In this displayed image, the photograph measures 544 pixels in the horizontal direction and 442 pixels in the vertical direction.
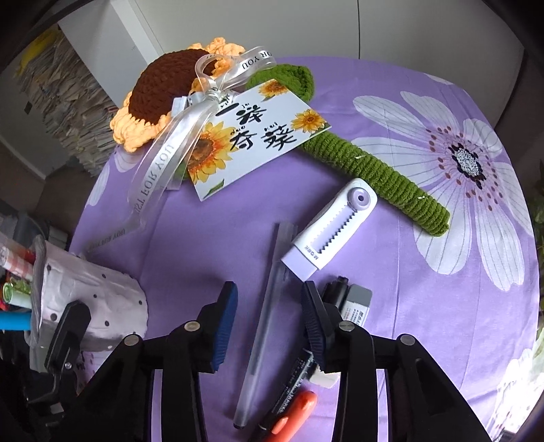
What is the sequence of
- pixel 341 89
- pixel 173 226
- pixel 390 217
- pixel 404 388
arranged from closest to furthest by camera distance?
pixel 404 388 < pixel 390 217 < pixel 173 226 < pixel 341 89

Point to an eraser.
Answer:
(356,303)

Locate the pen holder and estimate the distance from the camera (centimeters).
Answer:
(102, 306), 9.6 centimeters

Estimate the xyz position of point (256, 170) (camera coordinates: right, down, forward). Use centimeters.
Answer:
(-1.1, -5.0, 16.5)

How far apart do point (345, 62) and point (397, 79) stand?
0.081 metres

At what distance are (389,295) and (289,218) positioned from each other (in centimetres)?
8.5

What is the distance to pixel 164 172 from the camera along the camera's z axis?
134mm

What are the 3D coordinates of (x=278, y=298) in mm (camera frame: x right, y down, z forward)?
(5, 41, 126)

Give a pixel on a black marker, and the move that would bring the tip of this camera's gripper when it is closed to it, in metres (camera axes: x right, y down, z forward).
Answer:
(295,374), offset (0.013, 0.045, -0.030)

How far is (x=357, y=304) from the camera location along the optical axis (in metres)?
0.106

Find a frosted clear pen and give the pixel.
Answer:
[264, 340]

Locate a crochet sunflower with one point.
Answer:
(160, 95)

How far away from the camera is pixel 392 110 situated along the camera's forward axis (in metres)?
0.168

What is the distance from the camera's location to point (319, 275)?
126 mm

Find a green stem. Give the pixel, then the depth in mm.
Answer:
[373, 170], 122 mm

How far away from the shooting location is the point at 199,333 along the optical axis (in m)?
0.073

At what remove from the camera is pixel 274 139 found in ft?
0.458

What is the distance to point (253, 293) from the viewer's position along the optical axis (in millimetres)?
130

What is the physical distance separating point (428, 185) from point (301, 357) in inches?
6.22

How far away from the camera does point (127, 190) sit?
19.9 cm

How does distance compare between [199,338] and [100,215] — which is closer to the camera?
[199,338]

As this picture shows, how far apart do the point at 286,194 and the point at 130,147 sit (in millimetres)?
177
